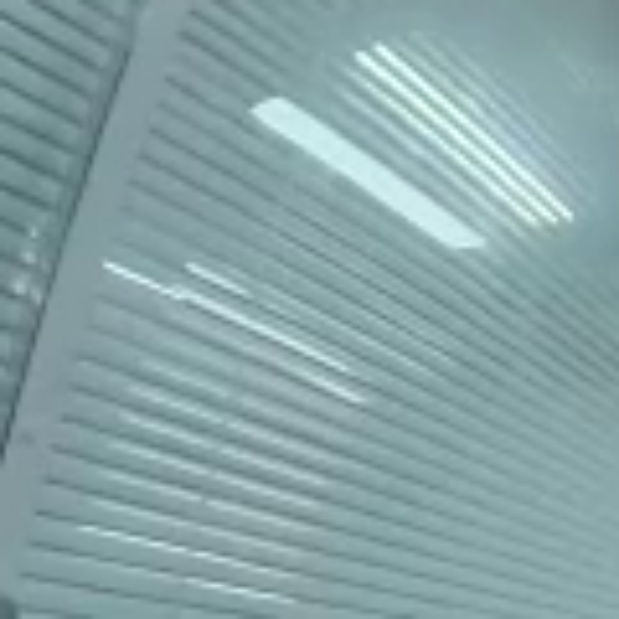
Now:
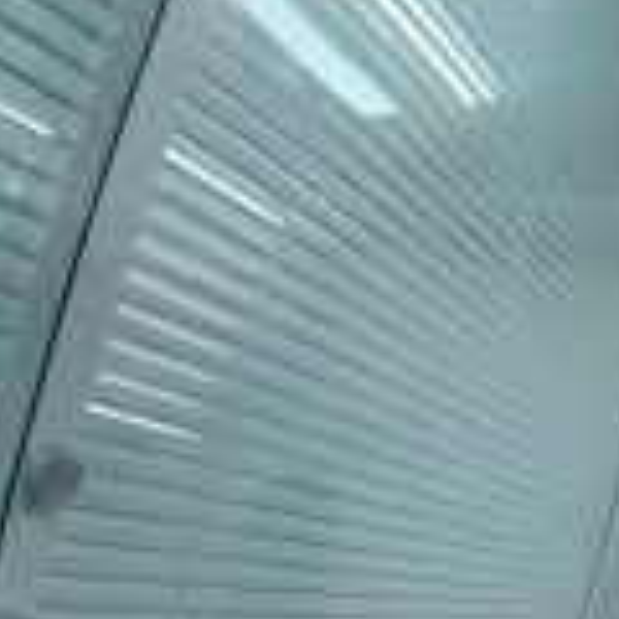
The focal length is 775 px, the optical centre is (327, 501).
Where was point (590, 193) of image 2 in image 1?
[611, 292]
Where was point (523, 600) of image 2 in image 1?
out of view
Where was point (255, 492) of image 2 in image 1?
[226, 607]
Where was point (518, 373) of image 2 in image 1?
[540, 480]
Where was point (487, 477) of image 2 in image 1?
[511, 586]
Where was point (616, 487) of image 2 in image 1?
out of view
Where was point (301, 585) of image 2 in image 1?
out of view
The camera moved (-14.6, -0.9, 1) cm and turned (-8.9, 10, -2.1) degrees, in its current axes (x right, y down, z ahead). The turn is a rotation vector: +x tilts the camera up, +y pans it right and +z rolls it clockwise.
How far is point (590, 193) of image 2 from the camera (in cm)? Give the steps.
In image 1: (611, 292)
Lens distortion: too large to triangulate
Estimated depth: about 106.0 cm
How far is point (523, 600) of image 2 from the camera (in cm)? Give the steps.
In image 1: out of view, so can't triangulate
Estimated depth: about 119.4 cm
